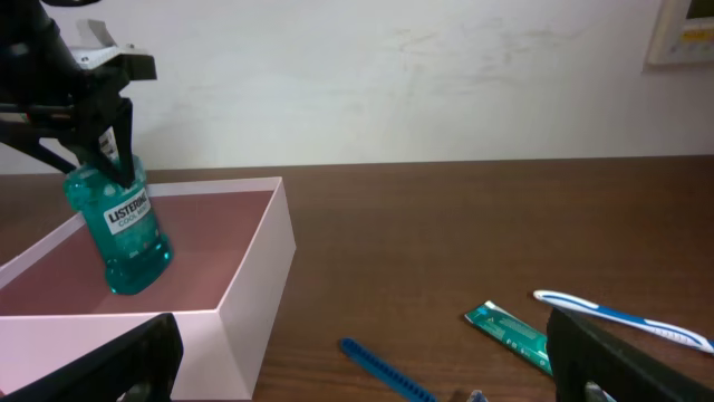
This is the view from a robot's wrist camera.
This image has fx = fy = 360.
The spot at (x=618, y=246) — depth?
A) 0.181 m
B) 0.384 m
B
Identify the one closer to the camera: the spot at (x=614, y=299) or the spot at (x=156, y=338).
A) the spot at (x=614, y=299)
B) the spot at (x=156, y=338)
B
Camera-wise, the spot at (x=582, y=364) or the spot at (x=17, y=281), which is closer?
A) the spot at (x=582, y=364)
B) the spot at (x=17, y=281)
A
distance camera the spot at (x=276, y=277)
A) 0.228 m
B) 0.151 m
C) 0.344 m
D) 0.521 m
C
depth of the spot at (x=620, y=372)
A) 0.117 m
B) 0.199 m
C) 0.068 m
C
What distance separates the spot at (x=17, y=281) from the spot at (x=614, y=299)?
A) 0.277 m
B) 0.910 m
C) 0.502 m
C
